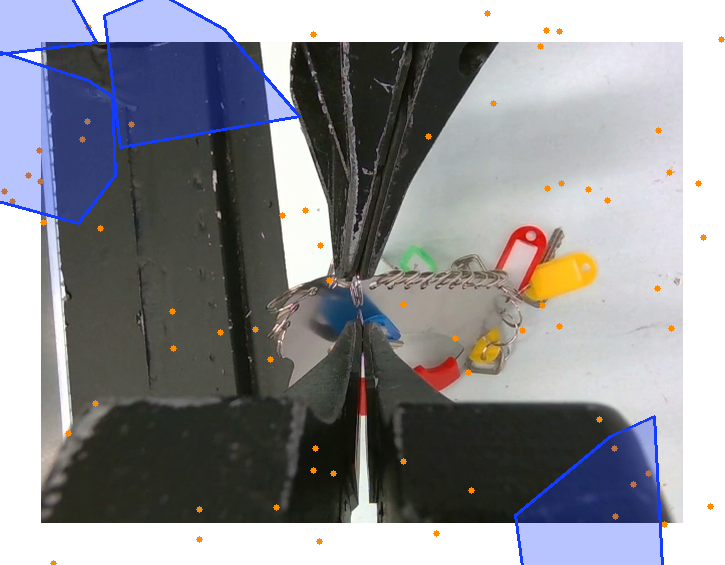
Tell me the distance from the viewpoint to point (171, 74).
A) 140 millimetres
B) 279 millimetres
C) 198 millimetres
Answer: B)
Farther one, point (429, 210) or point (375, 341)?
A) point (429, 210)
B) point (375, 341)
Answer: A)
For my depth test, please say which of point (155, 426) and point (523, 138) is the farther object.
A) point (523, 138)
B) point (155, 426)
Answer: A)
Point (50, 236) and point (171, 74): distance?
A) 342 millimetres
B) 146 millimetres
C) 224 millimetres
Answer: B)
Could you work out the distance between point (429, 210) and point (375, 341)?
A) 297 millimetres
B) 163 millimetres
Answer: B)
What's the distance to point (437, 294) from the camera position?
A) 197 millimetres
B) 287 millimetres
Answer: A)
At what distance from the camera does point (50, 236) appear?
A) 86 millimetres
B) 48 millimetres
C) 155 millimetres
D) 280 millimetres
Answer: D)
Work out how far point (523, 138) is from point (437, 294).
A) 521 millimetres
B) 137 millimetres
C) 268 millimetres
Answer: B)
